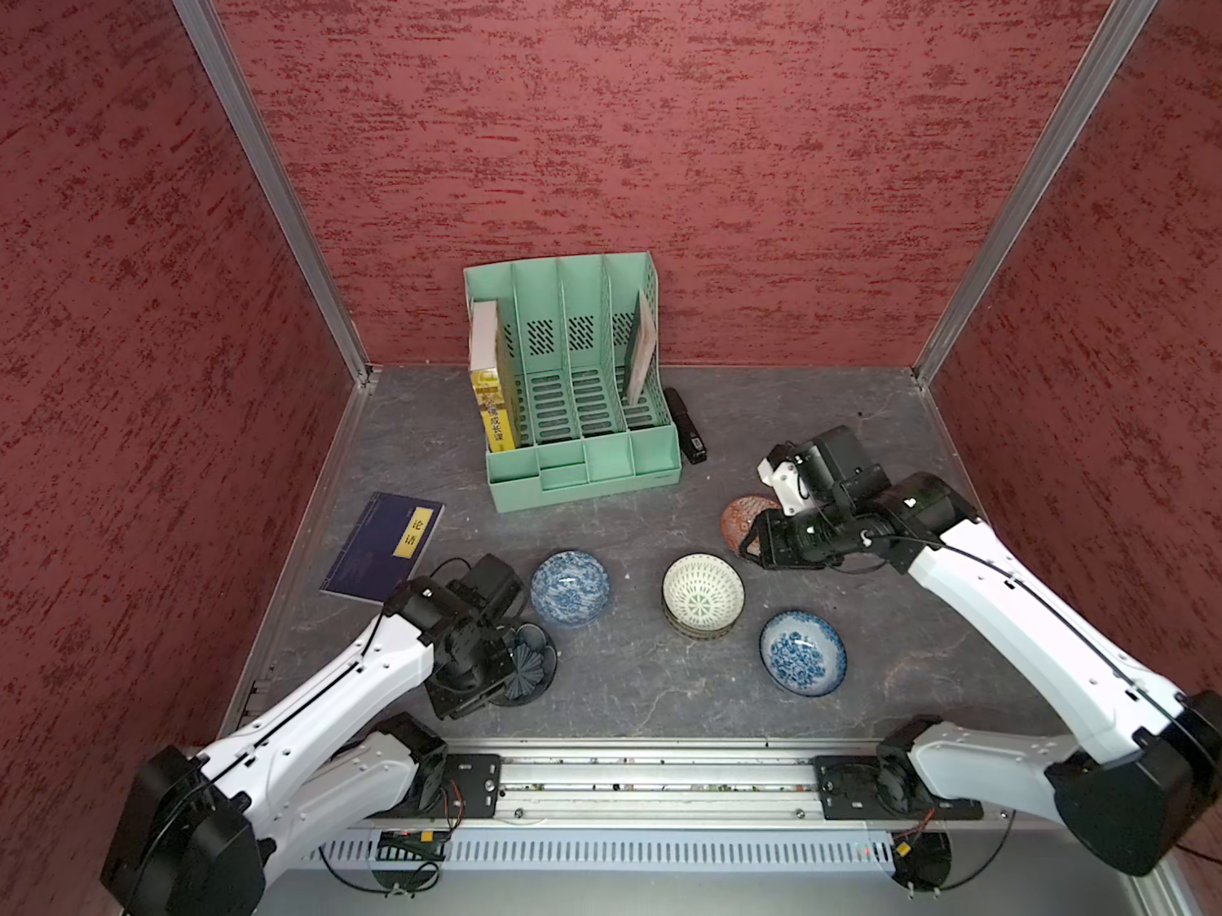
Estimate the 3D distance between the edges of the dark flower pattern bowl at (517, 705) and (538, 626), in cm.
10.9
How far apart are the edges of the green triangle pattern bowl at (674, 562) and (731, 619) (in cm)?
11.4
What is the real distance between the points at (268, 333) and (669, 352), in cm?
73.0
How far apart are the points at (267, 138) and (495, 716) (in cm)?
91.5
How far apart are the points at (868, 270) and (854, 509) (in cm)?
67.6
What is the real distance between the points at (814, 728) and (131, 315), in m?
0.999
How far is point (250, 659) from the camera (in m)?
0.909
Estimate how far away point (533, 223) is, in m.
1.012
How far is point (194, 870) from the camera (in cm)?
38.7
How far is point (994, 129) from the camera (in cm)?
89.2
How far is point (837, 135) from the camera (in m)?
0.894
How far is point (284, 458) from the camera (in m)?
1.003
